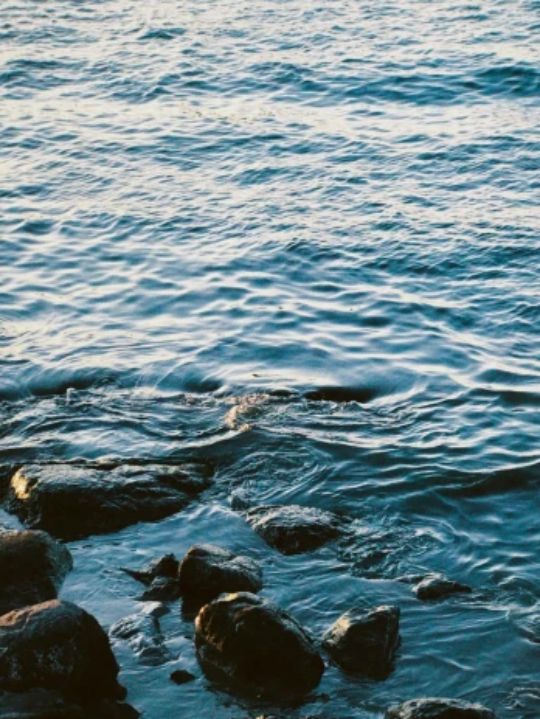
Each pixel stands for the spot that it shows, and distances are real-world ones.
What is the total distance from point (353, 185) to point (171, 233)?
273cm

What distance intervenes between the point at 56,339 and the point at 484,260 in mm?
5051

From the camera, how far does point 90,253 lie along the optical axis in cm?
1565

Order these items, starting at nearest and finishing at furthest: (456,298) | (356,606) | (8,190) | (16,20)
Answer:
(356,606) → (456,298) → (8,190) → (16,20)

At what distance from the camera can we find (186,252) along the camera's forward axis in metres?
15.3

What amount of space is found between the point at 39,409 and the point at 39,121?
35.7 ft

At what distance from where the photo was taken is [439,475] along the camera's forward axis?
31.9 ft

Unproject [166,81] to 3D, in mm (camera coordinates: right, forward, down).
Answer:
(-1917, 22597, -5161)

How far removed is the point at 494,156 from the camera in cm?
1736

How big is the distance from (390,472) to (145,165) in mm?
10137

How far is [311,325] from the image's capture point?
1302 cm

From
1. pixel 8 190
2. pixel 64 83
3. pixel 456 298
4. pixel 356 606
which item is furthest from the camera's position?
pixel 64 83

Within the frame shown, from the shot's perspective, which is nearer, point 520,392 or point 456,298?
point 520,392

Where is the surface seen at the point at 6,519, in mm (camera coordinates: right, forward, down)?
(-2053, 9267, 1249)

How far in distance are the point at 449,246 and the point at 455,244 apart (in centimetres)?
9

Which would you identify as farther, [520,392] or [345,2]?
[345,2]

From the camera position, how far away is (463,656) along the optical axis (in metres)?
7.40

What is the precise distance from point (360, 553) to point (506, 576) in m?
1.08

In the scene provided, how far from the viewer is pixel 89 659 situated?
275 inches

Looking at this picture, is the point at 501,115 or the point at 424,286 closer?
the point at 424,286

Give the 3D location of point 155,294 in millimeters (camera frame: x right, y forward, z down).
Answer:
(-1356, 14265, -771)

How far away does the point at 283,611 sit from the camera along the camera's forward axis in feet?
24.3

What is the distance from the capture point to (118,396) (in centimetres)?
1172
